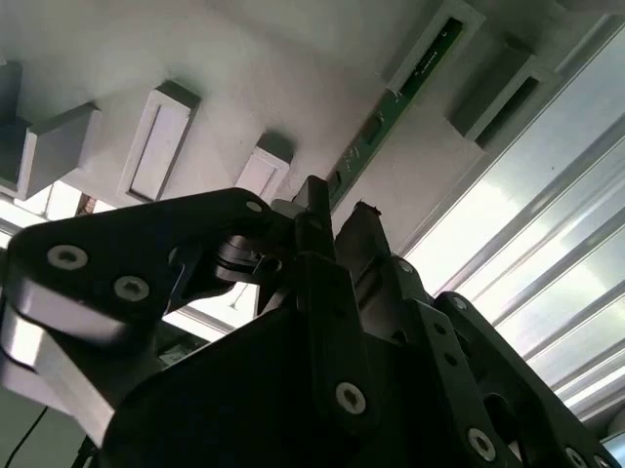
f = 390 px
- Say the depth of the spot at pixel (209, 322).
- ~0.254 m
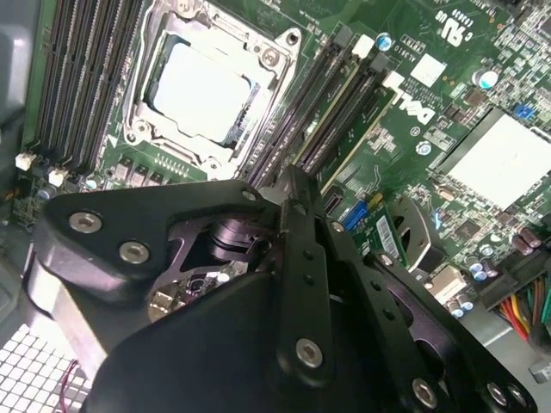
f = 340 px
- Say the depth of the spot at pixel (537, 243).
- ~0.203 m
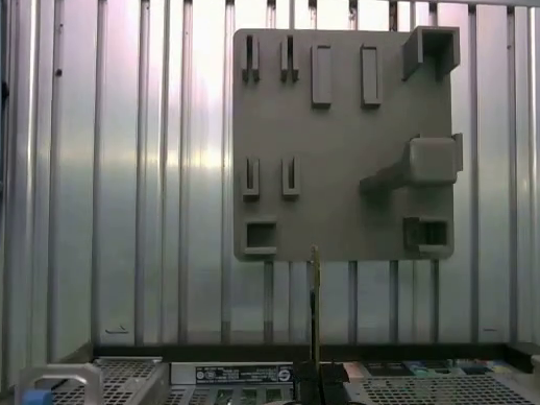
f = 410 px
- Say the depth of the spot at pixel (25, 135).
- ~0.394 m
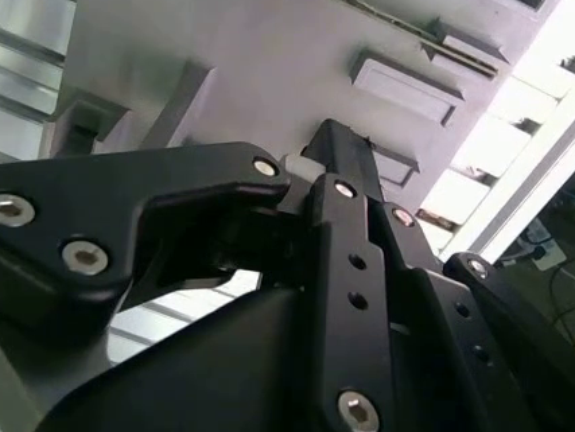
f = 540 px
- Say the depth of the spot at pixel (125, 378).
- ~0.066 m
